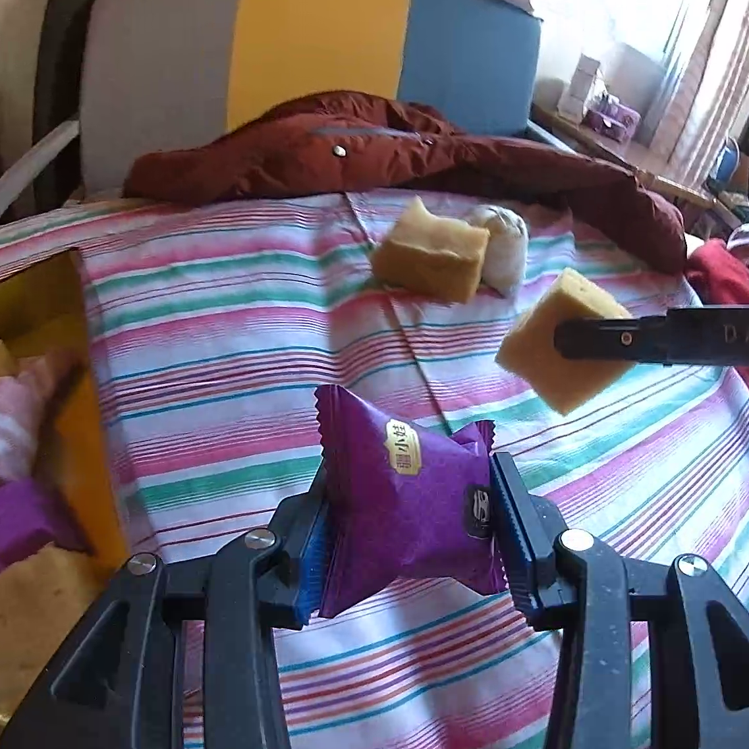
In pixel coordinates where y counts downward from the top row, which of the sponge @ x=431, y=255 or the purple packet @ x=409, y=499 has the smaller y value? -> the sponge
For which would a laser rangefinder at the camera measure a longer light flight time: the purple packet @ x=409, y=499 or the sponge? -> the sponge
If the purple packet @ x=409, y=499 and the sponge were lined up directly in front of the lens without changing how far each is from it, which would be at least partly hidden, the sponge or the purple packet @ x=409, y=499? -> the sponge
